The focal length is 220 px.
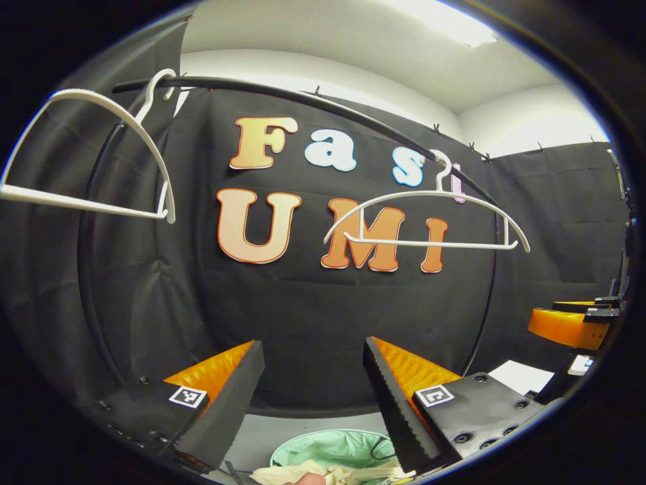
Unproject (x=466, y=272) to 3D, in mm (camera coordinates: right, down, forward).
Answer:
(735, 169, 913)

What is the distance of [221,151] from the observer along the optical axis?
722 mm

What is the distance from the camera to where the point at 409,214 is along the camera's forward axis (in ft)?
2.876

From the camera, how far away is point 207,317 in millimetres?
713

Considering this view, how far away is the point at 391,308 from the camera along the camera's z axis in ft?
2.604

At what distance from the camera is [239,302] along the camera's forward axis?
0.709 m

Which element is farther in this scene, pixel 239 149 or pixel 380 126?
pixel 239 149

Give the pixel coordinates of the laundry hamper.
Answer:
(347, 447)

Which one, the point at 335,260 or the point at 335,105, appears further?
the point at 335,260

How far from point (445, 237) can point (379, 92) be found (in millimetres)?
1576

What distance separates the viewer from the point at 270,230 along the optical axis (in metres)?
0.754

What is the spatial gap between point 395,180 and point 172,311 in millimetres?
1119

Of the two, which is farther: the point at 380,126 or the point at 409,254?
the point at 409,254

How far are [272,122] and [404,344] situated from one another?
123.7 cm

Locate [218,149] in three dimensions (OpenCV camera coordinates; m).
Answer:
(-0.416, -0.426, 0.718)

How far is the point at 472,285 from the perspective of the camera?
3.006 ft

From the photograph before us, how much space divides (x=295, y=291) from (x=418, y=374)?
67.5 centimetres

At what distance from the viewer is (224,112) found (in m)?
0.721
